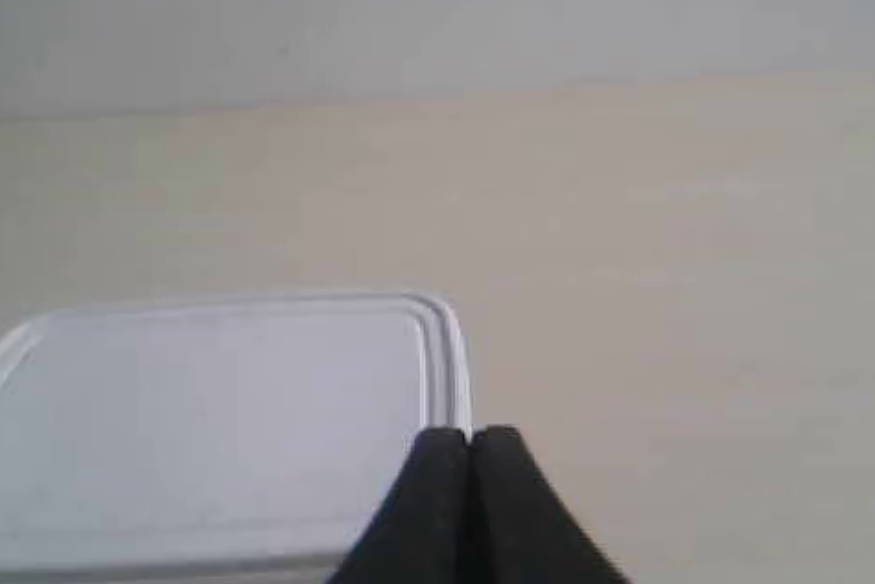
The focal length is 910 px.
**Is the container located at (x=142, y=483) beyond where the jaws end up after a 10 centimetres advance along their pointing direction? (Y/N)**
Y

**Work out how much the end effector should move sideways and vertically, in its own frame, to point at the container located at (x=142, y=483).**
10.3 centimetres left, 10.6 centimetres down

